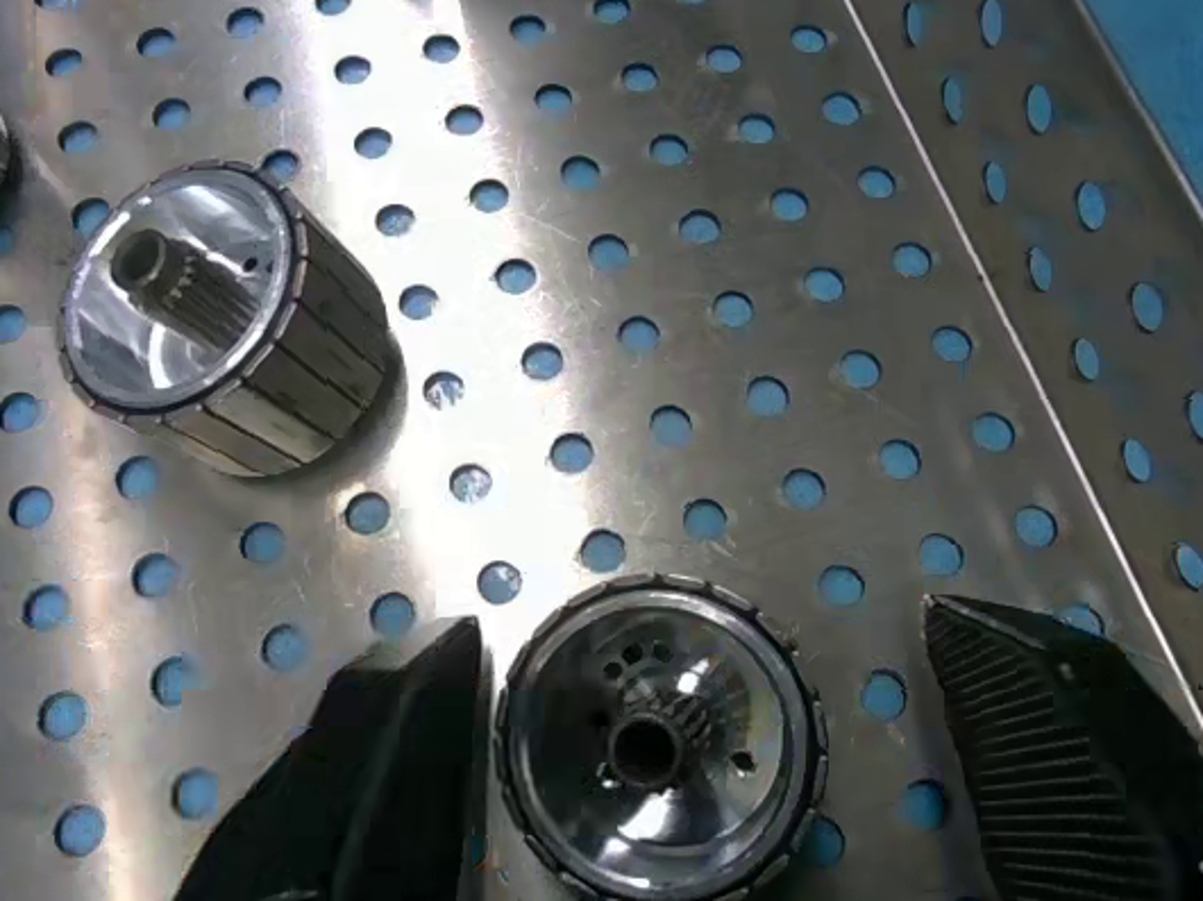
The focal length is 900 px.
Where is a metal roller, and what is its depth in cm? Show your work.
Location: (225, 332)
Opposite edges: (109, 218), (332, 441)
Apparent span = √((332 - 109)² + (441 - 218)²) = 315 px
True span ≈ 4.0 cm
Depth = focal length × true span / apparent span = 900 × 4.0 / 315 = 11.4 cm
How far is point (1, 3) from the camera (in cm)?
14.6
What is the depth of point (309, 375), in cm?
11.0
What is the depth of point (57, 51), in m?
0.144
